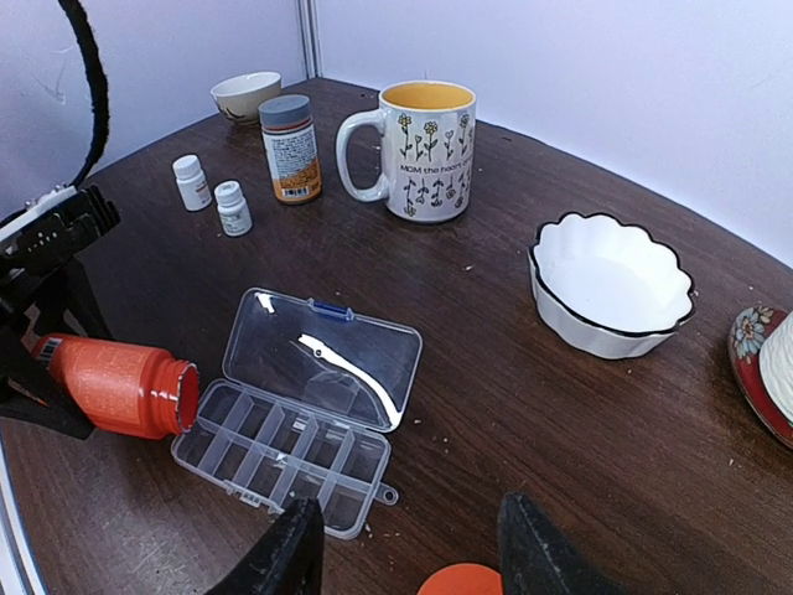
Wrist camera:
From the camera's view, does the white scalloped bowl at (612,290) sit left or right of the gripper? right
If we want the gripper closer to the flowered mug, do we nudge it right or left? right
To reach where the orange bottle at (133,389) sits, must the white scalloped bowl at (612,290) move closer to the camera or farther from the camera? closer
If the orange bottle stays put, which way does the flowered mug go to reach it, right or left? left
Can you confirm whether the red saucer at (756,322) is to the right of the gripper? Return a boolean. true
If a person carried the orange bottle to the red saucer at (756,322), would they be moving it farther from the camera or closer to the camera? farther
Is the orange bottle supposed to come closer to the camera or go farther from the camera to get to the flowered mug? farther
